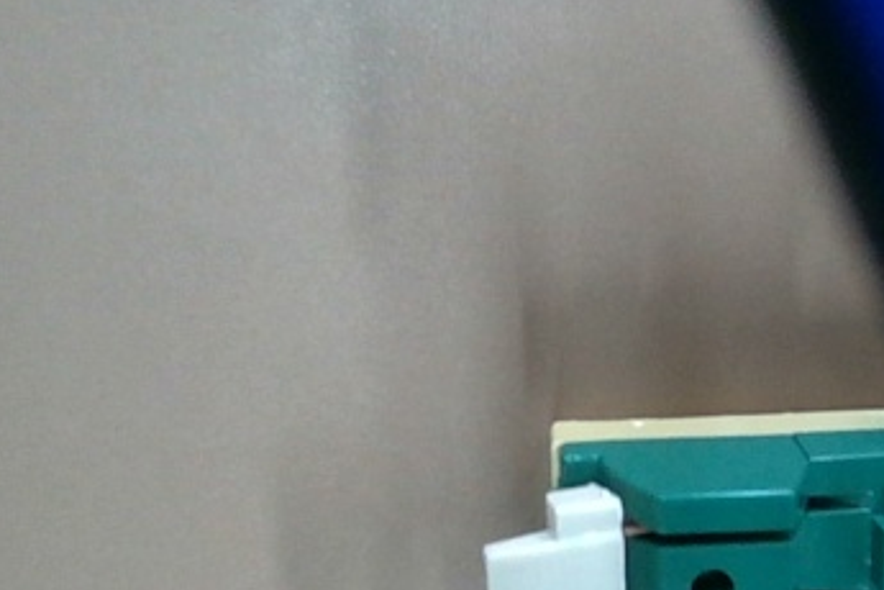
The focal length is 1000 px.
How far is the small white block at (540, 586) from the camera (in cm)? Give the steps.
True size: about 2.6 cm
Opposite edges: (489, 589), (624, 582)
Size in the image = sqrt((624 - 489)^2 + (589 - 582)^2) = 135 px
Distance = focal length * true size / size in the image = 1000 * 2.6 / 135 = 19.3 cm
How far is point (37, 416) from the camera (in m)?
0.231
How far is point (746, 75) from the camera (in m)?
0.214
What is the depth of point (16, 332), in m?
0.225
